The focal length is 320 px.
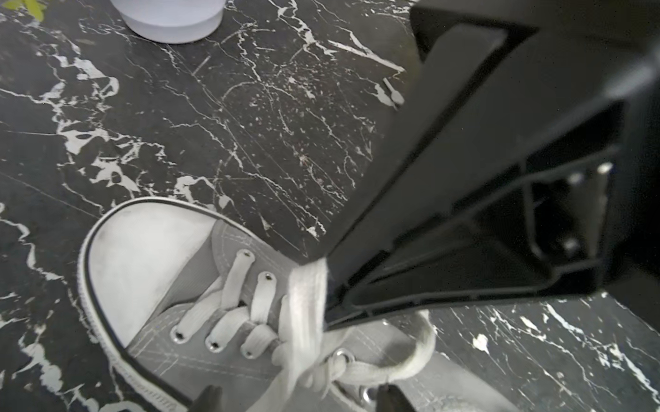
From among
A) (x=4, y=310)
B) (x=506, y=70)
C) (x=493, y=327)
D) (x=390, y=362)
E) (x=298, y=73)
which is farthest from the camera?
(x=298, y=73)

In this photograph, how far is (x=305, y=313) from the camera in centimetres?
8.1

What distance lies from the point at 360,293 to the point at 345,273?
0.012 m

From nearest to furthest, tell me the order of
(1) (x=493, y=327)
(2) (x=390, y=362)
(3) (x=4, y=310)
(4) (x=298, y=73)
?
1. (2) (x=390, y=362)
2. (3) (x=4, y=310)
3. (1) (x=493, y=327)
4. (4) (x=298, y=73)

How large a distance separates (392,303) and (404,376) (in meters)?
0.051

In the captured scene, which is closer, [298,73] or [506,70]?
[506,70]

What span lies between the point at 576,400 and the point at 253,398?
0.196 meters

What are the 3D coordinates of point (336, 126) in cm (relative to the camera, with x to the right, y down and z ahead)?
(0.4, -6.2, 26.8)

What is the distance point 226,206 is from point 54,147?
4.86 inches

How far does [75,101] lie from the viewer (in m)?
0.224

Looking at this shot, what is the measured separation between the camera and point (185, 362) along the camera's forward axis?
5.28 inches

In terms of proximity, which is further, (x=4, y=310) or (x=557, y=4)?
(x=4, y=310)

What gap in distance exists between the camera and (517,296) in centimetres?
9.4

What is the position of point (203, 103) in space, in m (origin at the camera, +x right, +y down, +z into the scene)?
(-0.103, -0.077, 0.250)

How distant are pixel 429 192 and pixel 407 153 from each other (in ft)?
0.038

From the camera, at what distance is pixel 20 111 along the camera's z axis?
8.28 inches

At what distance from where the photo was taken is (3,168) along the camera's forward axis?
18.8 centimetres

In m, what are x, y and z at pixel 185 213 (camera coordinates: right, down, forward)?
(-0.075, 0.004, 0.158)

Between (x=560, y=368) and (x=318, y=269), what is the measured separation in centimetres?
20.9

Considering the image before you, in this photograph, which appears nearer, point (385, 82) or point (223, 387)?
point (223, 387)

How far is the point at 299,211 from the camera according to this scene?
0.221 m

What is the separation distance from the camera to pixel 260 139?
24.5 centimetres

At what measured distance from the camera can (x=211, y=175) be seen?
0.219 meters
